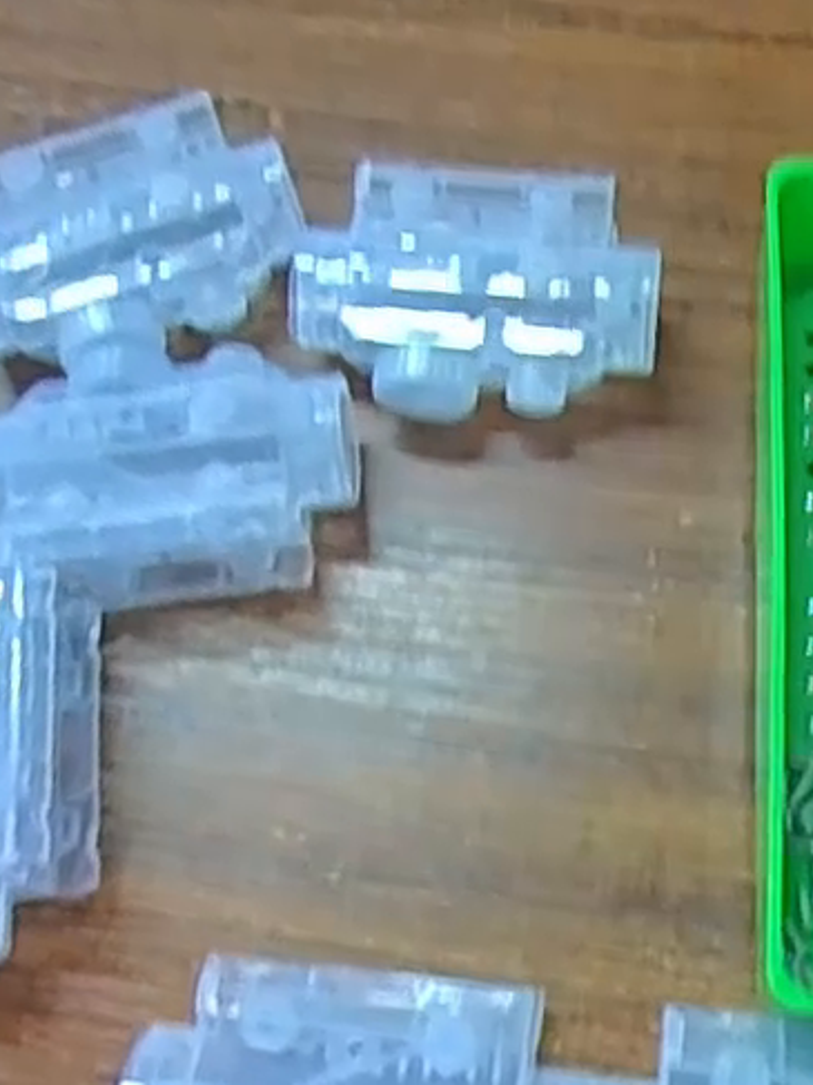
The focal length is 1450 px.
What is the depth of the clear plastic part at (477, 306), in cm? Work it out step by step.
Endpoints: (290, 290), (659, 290)
True span ≈ 7.2 cm
Span in the image = 659 - 290 = 369 px
Distance from the camera = focal length × true span / span in the image = 1450 × 7.2 / 369 = 28.3 cm
